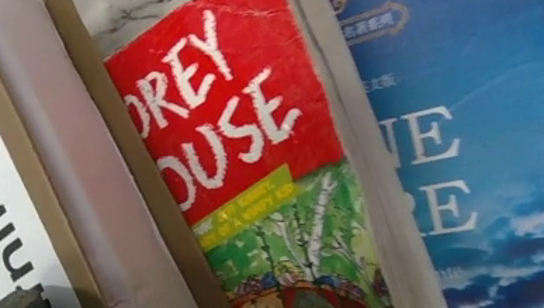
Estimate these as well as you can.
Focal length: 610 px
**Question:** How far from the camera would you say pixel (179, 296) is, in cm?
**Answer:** 15.5

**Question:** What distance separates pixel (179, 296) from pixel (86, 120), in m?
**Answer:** 0.052

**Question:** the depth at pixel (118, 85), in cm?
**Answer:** 17.3

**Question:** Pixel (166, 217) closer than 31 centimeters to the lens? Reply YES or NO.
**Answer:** YES.

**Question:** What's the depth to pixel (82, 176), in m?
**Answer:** 0.145

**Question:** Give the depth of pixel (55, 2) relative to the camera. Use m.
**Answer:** 0.166

